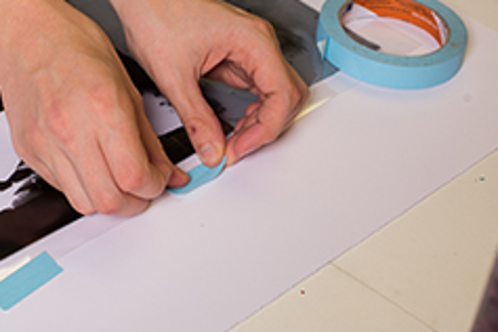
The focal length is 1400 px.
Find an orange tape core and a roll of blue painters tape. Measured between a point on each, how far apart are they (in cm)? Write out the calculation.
Orange tape core: pixel (406, 13), depth ~ 110.8 cm
Roll of blue painters tape: pixel (387, 61), depth ~ 103.4 cm
Difference across the image ~ 5.0 cm
Depth difference = 110.8 - 103.4 = 7.4 cm
Total distance = sqrt(difference across the image**2 + depth difference**2) = sqrt(5.0**2 + 7.4**2) = 8.9 cm
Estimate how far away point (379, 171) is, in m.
0.980
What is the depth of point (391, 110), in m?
1.030
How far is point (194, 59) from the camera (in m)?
0.962
